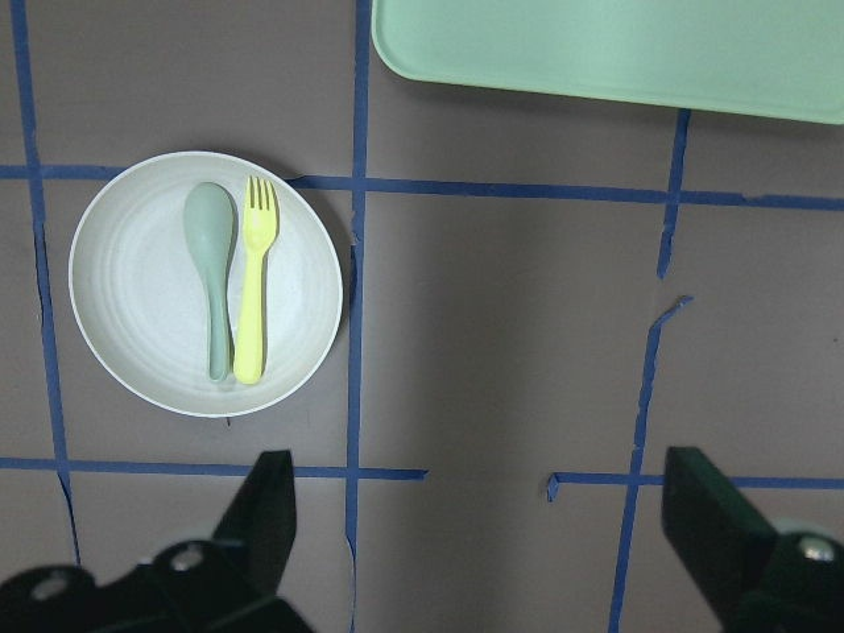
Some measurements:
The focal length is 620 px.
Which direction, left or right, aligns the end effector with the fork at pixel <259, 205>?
Left.
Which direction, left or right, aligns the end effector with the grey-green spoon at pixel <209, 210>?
Left.
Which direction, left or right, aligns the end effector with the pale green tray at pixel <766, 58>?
Right.
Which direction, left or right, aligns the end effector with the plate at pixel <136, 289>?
Left.
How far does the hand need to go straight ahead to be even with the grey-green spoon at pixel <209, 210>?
About 30 centimeters.
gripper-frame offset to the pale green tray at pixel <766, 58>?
22 centimeters right, 16 centimeters up, 33 centimeters forward.
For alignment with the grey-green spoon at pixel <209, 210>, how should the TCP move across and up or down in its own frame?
18 centimeters left, 5 centimeters up.
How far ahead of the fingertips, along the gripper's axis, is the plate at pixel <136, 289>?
About 31 centimeters.
